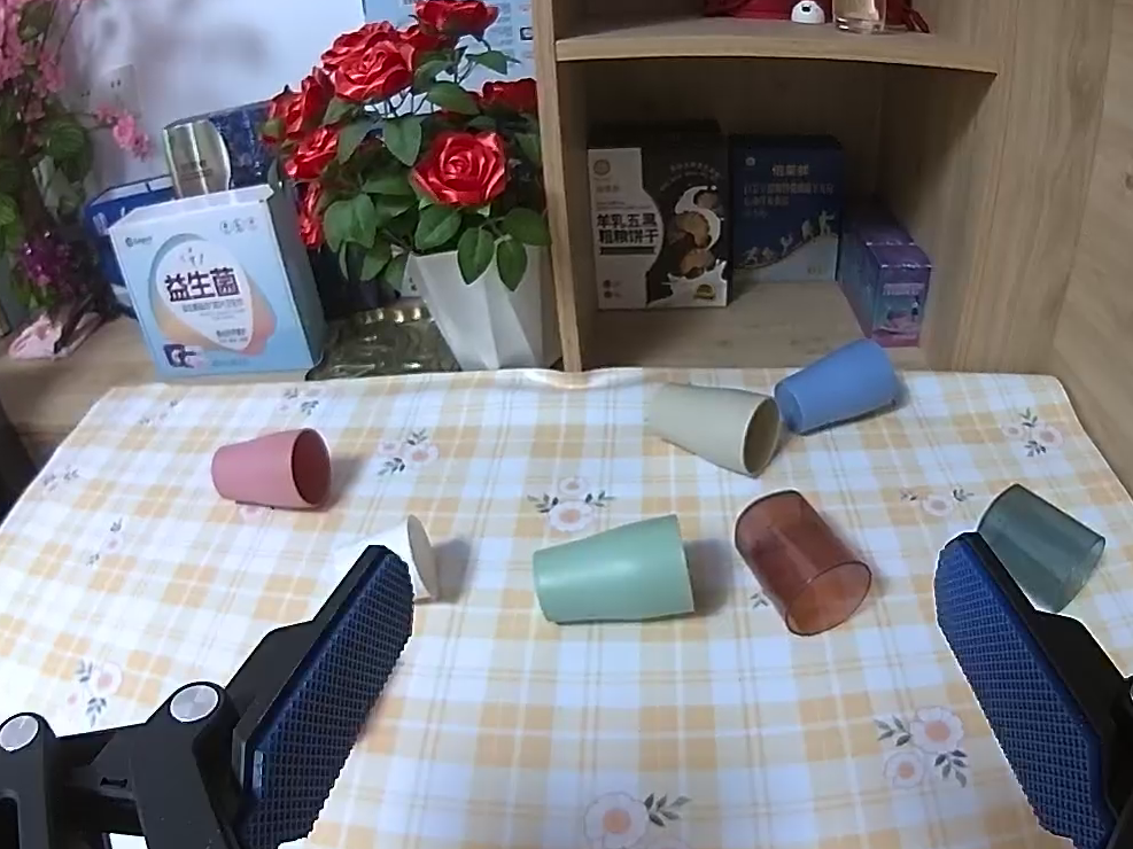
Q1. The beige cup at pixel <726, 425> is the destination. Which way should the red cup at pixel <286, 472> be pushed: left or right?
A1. Right

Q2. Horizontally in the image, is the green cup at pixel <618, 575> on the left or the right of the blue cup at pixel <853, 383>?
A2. Left

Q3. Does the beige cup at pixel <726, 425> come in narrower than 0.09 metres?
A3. Yes

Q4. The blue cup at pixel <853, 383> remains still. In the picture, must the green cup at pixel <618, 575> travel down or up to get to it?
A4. Up

